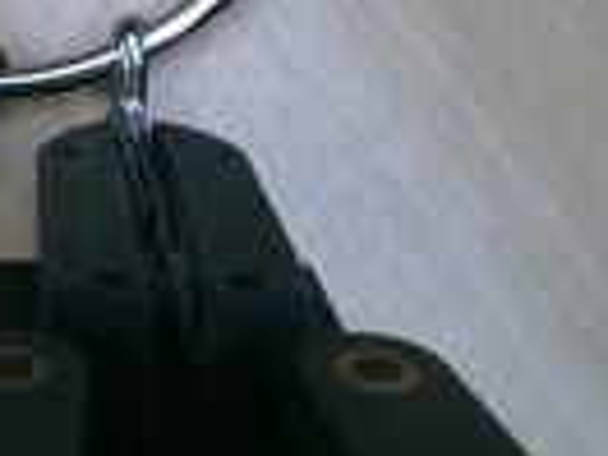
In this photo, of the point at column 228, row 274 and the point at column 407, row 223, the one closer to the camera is the point at column 228, row 274.
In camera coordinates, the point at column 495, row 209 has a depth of 4.8 in.
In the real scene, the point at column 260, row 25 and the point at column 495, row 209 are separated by 1.3 in, point to point.
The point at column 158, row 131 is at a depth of 4.4 in.
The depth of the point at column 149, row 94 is 4.4 in.
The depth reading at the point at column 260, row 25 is 4.6 in.
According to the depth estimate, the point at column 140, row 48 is 4.4 in from the camera.
